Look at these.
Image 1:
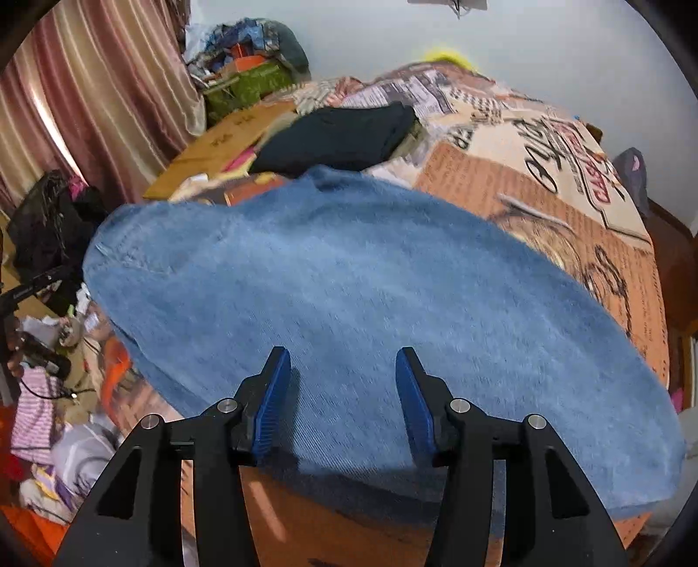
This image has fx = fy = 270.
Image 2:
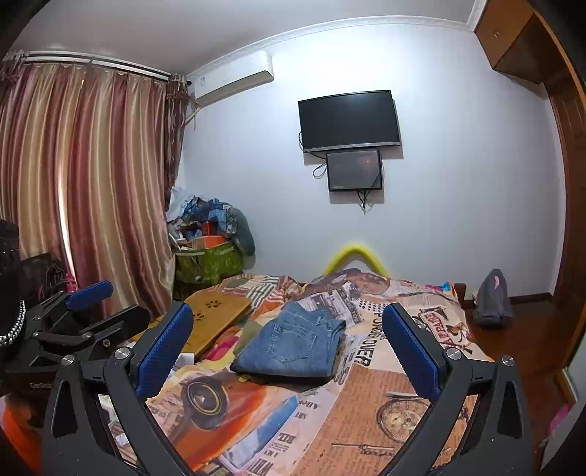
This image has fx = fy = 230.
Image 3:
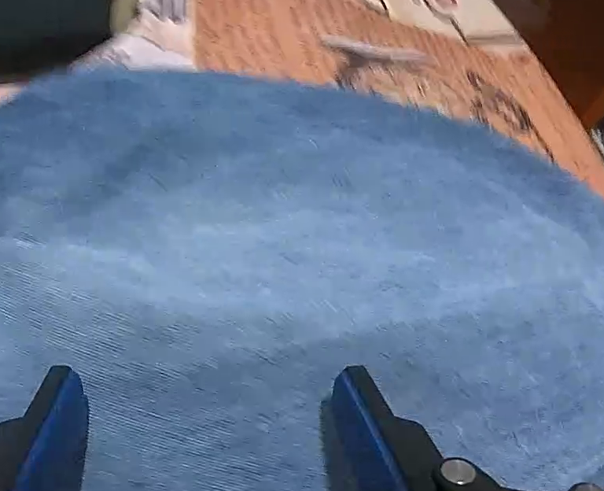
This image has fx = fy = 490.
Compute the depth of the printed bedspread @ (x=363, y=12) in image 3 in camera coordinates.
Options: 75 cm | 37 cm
37 cm
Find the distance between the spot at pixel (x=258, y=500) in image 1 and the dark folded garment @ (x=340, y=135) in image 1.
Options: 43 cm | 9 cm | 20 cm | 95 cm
43 cm
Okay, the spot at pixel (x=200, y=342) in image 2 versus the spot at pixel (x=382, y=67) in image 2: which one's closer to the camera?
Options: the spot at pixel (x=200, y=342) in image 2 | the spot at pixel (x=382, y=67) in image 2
the spot at pixel (x=200, y=342) in image 2
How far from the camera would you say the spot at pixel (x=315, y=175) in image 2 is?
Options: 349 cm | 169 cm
169 cm
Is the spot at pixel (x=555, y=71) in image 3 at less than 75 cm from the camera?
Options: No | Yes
No
